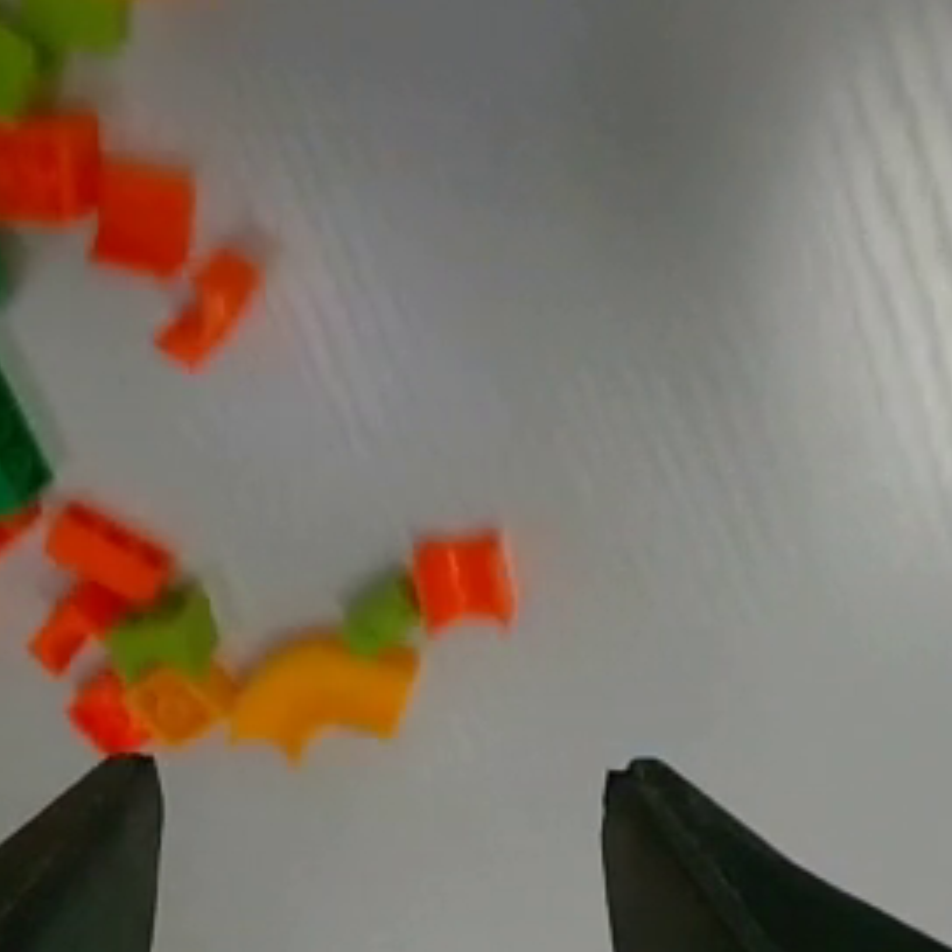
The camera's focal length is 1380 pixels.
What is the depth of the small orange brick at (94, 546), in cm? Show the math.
Physical size: about 2.5 cm
Edge pixels: (53, 524), (167, 584)
Size in the image = sqrt((167 - 53)^2 + (584 - 524)^2) = 129 px
Distance from the camera = focal length * physical size / size in the image = 1380 * 2.5 / 129 = 26.7 cm
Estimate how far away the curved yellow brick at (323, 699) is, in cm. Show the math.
Physical size: about 3.1 cm
Edge pixels: (245, 683), (399, 715)
Size in the image = sqrt((399 - 245)^2 + (715 - 683)^2) = 157 px
Distance from the camera = focal length * physical size / size in the image = 1380 * 3.1 / 157 = 27.2 cm
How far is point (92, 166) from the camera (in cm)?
22.9
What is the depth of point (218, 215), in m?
0.23
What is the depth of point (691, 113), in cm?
21.1
